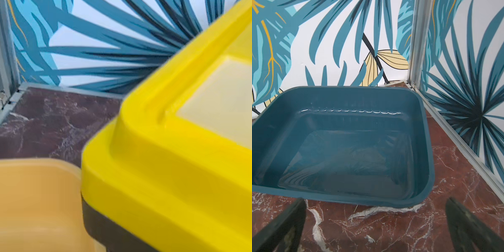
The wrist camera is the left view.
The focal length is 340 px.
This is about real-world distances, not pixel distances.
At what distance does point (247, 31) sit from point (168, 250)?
15.6 centimetres

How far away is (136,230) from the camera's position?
175 mm

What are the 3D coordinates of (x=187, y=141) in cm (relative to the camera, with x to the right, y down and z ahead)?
(2.8, 0.7, 16.0)

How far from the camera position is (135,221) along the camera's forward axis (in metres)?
0.172

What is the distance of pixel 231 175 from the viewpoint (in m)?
0.144

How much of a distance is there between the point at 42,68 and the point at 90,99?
0.104 metres

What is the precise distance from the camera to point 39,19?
0.492m

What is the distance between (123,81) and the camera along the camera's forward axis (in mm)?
524

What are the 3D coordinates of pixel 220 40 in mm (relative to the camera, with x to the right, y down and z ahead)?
(65, -55, 238)

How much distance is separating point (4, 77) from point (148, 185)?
0.420 metres

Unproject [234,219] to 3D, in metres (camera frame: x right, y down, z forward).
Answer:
(0.046, 0.037, 0.148)

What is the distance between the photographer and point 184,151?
0.155 metres

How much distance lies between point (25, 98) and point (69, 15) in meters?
0.127

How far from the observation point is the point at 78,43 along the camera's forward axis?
1.654 ft

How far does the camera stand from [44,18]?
0.490m

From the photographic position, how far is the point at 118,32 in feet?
1.580
